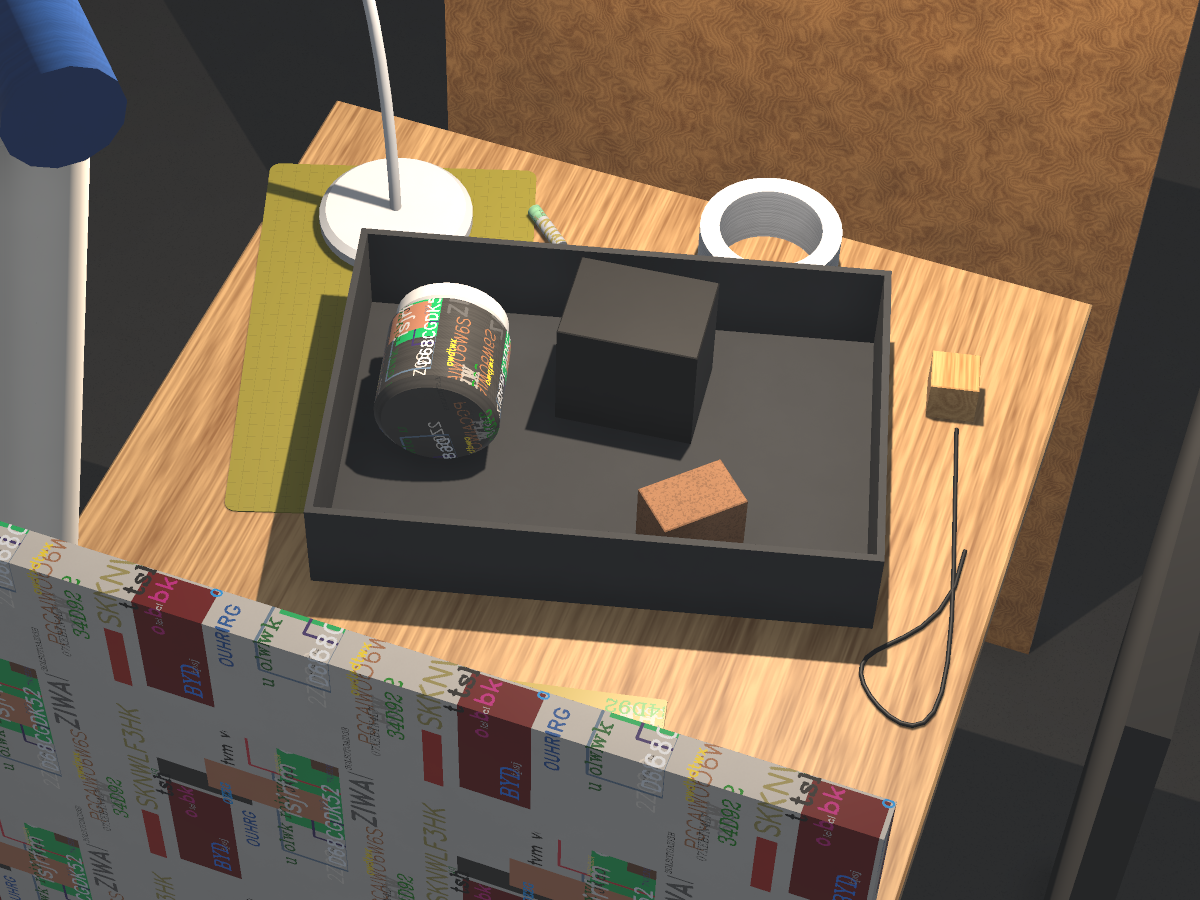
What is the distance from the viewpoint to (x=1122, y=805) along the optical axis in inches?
45.77

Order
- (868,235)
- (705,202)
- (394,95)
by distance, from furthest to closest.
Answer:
(394,95) > (868,235) > (705,202)

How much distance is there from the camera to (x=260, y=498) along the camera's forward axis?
1825 mm

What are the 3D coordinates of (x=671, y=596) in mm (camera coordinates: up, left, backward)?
(-98, -48, -1759)

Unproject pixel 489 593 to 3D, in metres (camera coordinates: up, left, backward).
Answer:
(-0.097, 0.074, -1.774)

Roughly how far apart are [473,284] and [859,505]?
1.072 feet

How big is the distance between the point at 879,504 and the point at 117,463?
53.3 centimetres

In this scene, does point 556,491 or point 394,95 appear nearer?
point 556,491

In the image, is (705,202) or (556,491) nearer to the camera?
(556,491)

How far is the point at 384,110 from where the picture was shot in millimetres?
1899

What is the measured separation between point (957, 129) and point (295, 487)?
70.6 cm

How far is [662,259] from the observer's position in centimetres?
187.8

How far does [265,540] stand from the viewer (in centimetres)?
180.3

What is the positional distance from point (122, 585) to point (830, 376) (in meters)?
0.82

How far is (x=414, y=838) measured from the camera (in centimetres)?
125.7

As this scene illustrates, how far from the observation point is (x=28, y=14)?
127.3cm

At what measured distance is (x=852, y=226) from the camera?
234.5 cm

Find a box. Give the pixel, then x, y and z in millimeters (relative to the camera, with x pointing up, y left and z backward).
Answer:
(694, 506), at (-38, -63, -1763)
